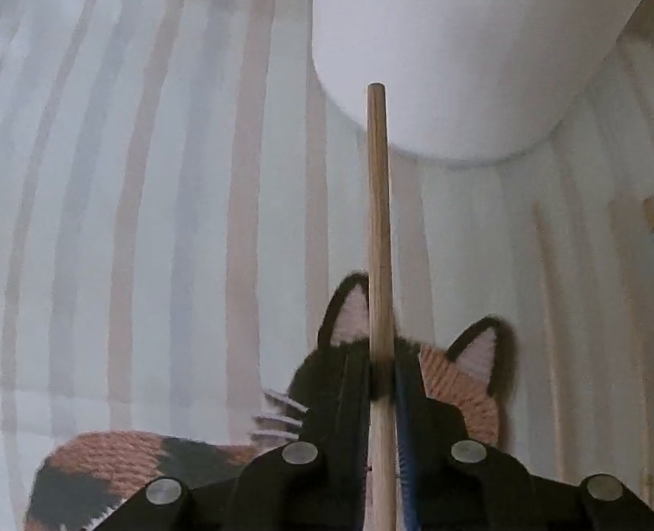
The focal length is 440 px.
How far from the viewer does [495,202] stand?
22.2 cm

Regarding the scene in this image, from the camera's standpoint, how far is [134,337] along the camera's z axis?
205 millimetres

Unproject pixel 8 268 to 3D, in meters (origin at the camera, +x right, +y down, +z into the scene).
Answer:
(-0.192, 0.003, 0.214)

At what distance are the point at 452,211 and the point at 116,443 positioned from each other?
20.9 centimetres

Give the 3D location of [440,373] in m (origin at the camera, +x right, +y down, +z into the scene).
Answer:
(0.053, 0.052, 0.200)

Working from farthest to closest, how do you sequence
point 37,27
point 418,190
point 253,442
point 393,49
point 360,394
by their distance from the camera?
point 37,27 > point 418,190 > point 253,442 > point 393,49 > point 360,394

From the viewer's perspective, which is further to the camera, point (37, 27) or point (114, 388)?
point (37, 27)

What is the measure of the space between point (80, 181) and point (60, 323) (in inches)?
3.24

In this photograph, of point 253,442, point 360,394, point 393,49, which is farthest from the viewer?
point 253,442

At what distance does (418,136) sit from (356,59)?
0.05 m

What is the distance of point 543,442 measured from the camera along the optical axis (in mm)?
190

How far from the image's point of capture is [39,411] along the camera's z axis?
0.632 ft

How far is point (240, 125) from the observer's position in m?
0.23

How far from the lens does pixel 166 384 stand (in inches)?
7.82

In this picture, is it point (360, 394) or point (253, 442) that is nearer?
point (360, 394)

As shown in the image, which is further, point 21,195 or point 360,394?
point 21,195

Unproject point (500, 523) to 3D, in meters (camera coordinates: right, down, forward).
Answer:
(0.027, 0.043, 0.059)

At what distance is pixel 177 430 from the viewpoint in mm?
193

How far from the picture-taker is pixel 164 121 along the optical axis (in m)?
0.23

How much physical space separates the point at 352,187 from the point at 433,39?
0.305 feet

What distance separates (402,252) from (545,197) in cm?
9.0

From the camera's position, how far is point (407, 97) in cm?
18.3

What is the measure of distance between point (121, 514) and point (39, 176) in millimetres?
240
